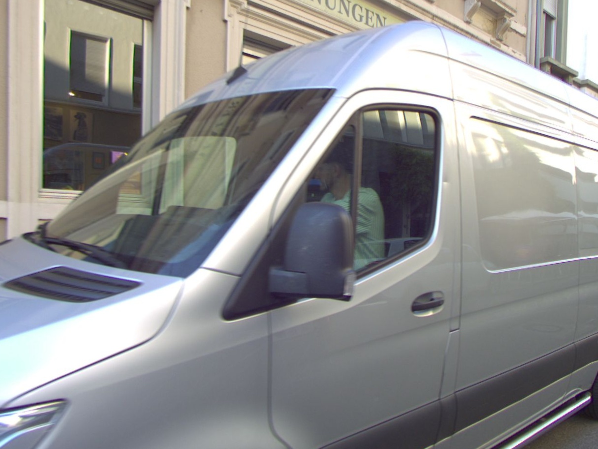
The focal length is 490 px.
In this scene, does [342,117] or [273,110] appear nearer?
[342,117]

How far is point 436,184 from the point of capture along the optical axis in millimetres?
2361

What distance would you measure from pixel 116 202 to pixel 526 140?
8.21 feet

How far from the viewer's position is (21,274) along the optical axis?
5.34 ft

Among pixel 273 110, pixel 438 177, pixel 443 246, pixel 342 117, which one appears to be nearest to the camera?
pixel 342 117

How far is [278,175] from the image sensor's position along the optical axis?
1.67m

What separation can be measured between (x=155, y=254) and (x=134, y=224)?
1.01 ft

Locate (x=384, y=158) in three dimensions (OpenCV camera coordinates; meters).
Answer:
(0.41, -0.30, 2.30)

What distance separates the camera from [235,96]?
2.28 metres

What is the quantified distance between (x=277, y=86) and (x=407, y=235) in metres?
0.92

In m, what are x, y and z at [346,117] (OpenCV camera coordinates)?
(0.17, -0.36, 1.73)

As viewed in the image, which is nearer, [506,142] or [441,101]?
[441,101]

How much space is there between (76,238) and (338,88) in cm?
122

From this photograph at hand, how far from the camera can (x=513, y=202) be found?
271 cm

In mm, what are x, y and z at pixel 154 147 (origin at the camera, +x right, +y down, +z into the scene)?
(-926, -472, 3158)

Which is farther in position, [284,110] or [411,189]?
[411,189]

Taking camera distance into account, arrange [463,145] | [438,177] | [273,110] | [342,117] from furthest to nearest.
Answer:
[463,145] > [438,177] > [273,110] > [342,117]

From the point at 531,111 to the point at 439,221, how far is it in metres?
1.19

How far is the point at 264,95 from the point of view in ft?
6.92

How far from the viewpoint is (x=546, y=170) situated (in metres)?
3.02

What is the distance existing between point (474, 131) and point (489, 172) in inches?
9.0

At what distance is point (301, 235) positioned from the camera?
1.69 meters

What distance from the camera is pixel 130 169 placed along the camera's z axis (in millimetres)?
3104
